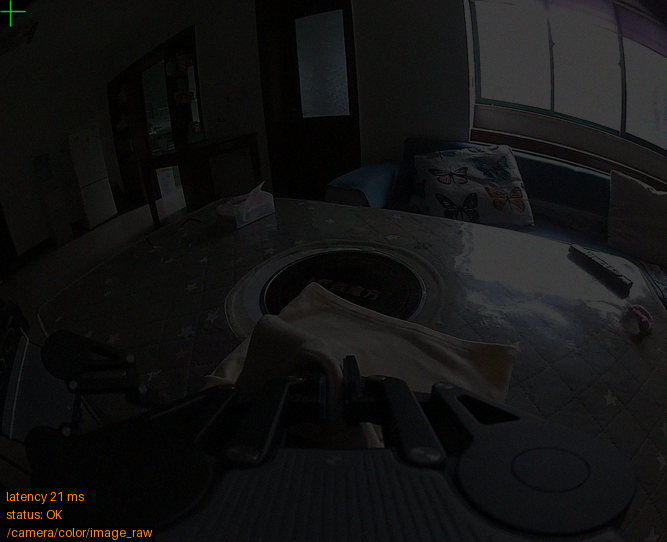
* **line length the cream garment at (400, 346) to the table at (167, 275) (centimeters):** 43.9
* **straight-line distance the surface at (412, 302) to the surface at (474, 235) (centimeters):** 27.6
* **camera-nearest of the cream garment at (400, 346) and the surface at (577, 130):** cream garment at (400, 346)
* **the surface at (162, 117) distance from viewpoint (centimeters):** 369.8
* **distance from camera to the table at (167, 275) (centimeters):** 51.6
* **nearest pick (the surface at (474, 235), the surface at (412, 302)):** surface at (412, 302)
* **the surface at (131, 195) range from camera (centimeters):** 395.1
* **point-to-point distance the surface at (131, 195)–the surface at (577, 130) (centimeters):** 559.4
